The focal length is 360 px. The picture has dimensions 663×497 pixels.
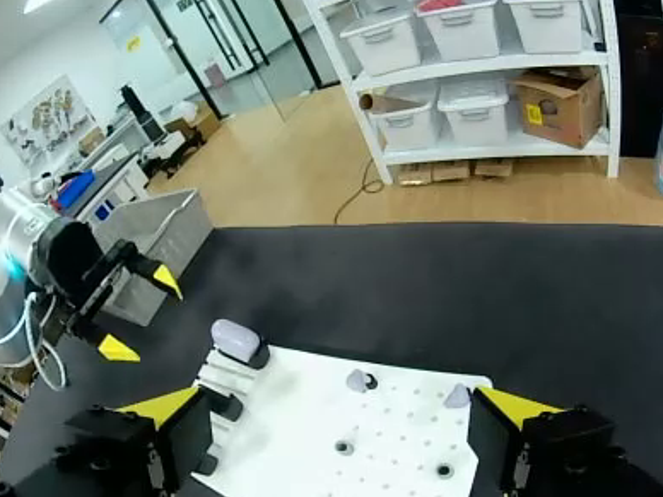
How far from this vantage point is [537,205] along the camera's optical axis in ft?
4.35

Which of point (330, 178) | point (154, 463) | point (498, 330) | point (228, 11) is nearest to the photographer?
point (154, 463)

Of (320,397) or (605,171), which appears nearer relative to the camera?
(320,397)

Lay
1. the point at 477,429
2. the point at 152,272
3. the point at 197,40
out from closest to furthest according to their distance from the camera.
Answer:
the point at 477,429, the point at 152,272, the point at 197,40

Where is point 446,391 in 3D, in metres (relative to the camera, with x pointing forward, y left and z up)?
(0.253, -0.088, -0.110)

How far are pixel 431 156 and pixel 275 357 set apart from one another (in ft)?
4.83

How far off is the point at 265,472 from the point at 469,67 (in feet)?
4.69

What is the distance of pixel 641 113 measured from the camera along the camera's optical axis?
3.488 ft

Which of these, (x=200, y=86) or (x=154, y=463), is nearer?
(x=154, y=463)

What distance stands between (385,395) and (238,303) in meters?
0.24

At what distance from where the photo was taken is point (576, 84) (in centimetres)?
107.8

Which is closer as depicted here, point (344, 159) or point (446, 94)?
point (446, 94)

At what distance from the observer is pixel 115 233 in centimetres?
72.4

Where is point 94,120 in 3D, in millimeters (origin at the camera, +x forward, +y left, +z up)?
(3555, 2920, 1604)

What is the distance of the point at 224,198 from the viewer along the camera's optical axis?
2498 millimetres

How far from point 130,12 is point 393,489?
197.11 inches

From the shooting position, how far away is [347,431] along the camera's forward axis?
26.2cm

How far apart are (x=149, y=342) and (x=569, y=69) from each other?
5.376ft

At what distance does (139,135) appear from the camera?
3685 mm

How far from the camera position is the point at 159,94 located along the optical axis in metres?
4.08

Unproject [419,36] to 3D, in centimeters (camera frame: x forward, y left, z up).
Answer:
(126.9, -34.6, 87.5)

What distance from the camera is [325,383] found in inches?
11.94

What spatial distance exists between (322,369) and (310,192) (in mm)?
1826
